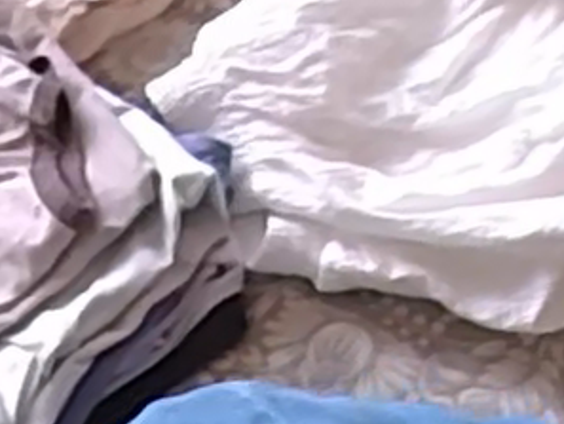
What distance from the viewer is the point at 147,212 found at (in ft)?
1.892

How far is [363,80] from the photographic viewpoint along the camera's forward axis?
63.6 centimetres

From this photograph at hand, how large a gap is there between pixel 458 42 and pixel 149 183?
0.610 ft

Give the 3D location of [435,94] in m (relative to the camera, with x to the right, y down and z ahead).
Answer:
(0.077, -0.059, 0.641)

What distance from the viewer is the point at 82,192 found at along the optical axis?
582 millimetres

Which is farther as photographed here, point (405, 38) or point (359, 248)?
point (405, 38)

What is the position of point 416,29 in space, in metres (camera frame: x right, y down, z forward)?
(0.069, -0.094, 0.662)

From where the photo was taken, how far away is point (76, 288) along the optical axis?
571 mm

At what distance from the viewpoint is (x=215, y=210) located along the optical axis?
1.966 feet

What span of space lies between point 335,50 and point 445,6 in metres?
0.077

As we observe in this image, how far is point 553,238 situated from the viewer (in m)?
0.576

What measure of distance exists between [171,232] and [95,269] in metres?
0.036

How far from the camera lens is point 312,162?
0.605m

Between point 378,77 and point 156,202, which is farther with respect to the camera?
point 378,77

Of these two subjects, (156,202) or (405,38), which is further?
(405,38)

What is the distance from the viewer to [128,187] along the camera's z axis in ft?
1.913

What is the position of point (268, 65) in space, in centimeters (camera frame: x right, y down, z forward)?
(-0.6, -6.9, 61.7)

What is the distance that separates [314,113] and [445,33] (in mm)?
99

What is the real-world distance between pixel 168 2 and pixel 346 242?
0.185 metres

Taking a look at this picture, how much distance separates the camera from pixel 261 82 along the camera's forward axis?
61.6cm

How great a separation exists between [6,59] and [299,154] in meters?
0.146
